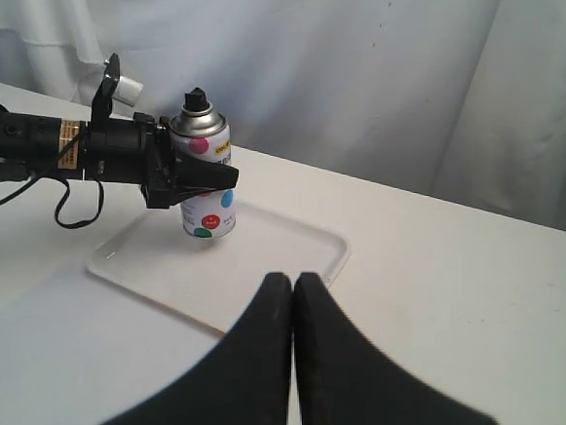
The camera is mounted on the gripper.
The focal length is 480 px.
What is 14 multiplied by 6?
84

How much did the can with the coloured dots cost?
The photo doesn't show what the can cost, so I can't tell.

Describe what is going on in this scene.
A black robotic gripper reaches in from the left and is closed around a white can with coloured dots and a black top. The can is over a shallow, pale tray on a white surface, with a plain greyish backdrop behind. The dark fingers of another gripper, nearest the camera, show at the bottom edge.

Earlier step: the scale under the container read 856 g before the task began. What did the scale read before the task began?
856 g

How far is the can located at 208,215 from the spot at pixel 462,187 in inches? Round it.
20 inches.

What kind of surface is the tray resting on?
A plain white, flat surface

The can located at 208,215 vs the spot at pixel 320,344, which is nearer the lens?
The spot at pixel 320,344.

